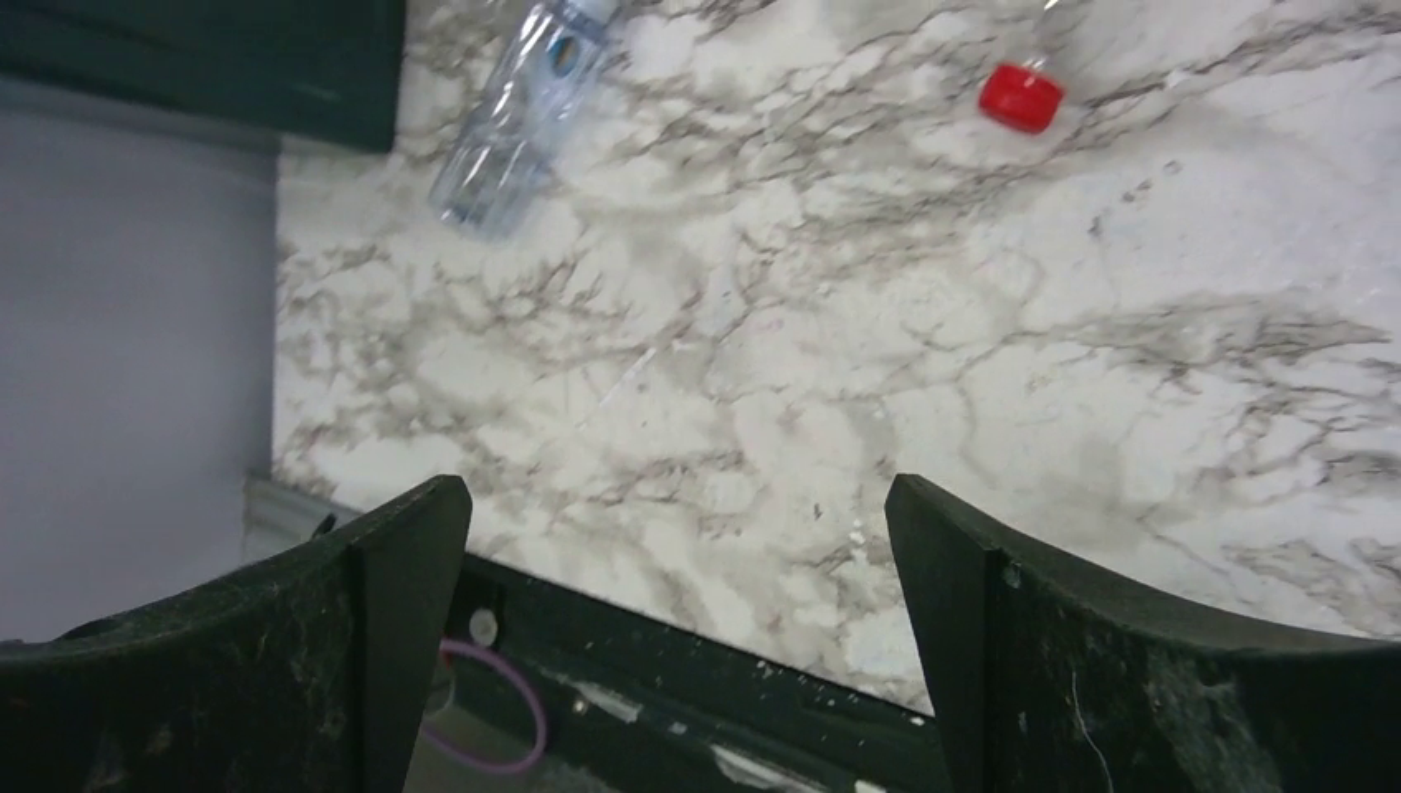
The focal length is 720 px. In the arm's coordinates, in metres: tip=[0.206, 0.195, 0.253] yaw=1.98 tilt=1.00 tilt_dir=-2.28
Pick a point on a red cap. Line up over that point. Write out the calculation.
Red cap: pixel (1018, 99)
Where the gripper would land: (962, 431)
Gap right in the image ≈ 0.034 m
Gap up in the image ≈ 0.139 m
Image right, in the arm's axes = (cos(yaw), sin(yaw)) = (cos(1.98), sin(1.98)) = (-0.398, 0.917)
Image up, in the arm's axes = (-sin(yaw), cos(yaw)) = (-0.917, -0.398)
Move = gap right × image right + gap up × image up = 0.034 × (-0.398, 0.917) + 0.139 × (-0.917, -0.398) = (-0.141, -0.024) m
Goal = tip + move = (0.206, 0.195) + (-0.141, -0.024) = (0.065, 0.171) m
Distance to move = √((-0.141)² + (-0.024)²) = 0.143 m
Lined up before moving (within 0.02 m)? 0.143 ≥ 0.02, so no
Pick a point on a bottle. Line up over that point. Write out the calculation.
Bottle: pixel (552, 58)
Where the gripper would land: (962, 431)
Gap right in the image ≈ -0.243 m
Gap up in the image ≈ 0.231 m
Image right, in the arm's axes = (cos(yaw), sin(yaw)) = (cos(1.98), sin(1.98)) = (-0.398, 0.917)
Image up, in the arm's axes = (-sin(yaw), cos(yaw)) = (-0.917, -0.398)
Move = gap right × image right + gap up × image up = -0.243 × (-0.398, 0.917) + 0.231 × (-0.917, -0.398) = (-0.115, -0.315) m
Goal = tip + move = (0.206, 0.195) + (-0.115, -0.315) = (0.091, -0.120) m
Distance to move = √((-0.115)² + (-0.315)²) = 0.335 m
Lined up before moving (within 0.02 m)? 0.335 ≥ 0.02, so no
